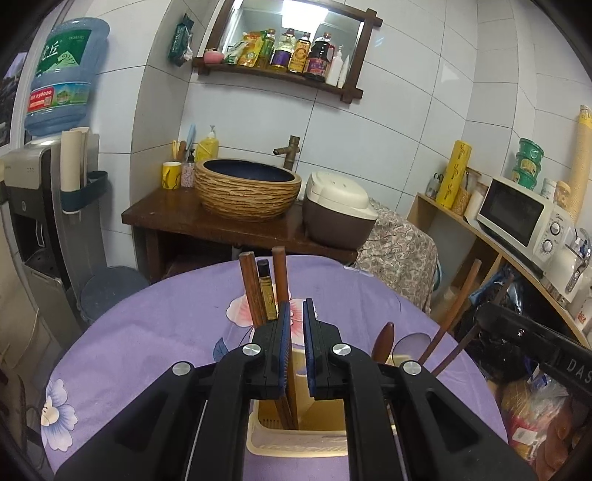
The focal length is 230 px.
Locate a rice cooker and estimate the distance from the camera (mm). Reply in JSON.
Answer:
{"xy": [336, 207], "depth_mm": 616}

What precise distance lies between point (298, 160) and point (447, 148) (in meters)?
0.88

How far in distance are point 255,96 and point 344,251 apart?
0.77 metres

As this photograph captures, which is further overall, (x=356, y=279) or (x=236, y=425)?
(x=356, y=279)

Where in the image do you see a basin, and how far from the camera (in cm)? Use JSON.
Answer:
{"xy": [248, 192], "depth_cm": 62.7}

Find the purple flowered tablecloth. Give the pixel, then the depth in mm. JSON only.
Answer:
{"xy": [147, 333], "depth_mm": 277}

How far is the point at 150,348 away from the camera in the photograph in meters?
0.26

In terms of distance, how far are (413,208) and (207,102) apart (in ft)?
3.99

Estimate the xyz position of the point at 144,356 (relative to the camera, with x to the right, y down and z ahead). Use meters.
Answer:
(-0.215, 0.154, 0.242)

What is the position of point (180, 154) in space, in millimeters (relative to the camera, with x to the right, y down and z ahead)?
(-522, -418, 860)

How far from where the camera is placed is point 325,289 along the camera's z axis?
48.5 centimetres

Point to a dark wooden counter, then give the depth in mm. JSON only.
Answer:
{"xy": [192, 218], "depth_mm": 648}

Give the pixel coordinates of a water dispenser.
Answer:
(33,192)

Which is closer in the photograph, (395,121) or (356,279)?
(356,279)

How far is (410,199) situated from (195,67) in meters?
1.31

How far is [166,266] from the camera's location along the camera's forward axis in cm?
76.7

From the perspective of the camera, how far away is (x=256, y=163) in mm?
912

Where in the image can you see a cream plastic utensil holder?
(296, 440)

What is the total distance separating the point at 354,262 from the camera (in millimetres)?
737

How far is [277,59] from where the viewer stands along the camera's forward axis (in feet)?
2.25

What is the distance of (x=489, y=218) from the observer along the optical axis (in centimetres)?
72.7

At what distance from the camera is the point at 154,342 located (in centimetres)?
26.8

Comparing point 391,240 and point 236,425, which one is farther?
point 391,240
